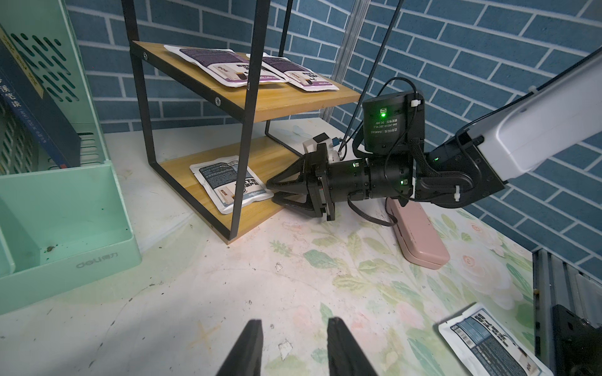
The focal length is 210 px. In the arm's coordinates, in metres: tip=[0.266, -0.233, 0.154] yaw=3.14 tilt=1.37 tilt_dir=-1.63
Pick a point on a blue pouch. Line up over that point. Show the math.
Blue pouch: at (228, 182)
Spot straight below the gripper: below the picture
Gap right in the picture ≈ -0.078 m
Gap up in the picture ≈ 0.245 m
Picture right, in the arm's axes = (cos(yaw), sin(yaw)) = (cos(3.14), sin(3.14)) = (-1.000, 0.002)
Picture up, in the arm's axes = (-sin(yaw), cos(yaw)) = (-0.002, -1.000)
Move = gap right × picture right + gap up × picture up = -0.078 × (-1.000, 0.002) + 0.245 × (-0.002, -1.000) = (0.078, -0.245) m
New position = tip + move = (0.266, -0.233) + (0.078, -0.245) = (0.344, -0.478) m
Length of the move = √(0.078² + (-0.245)²) = 0.257 m
Lined up to begin with (within 0.02 m)? 0.257 ≥ 0.02, so no
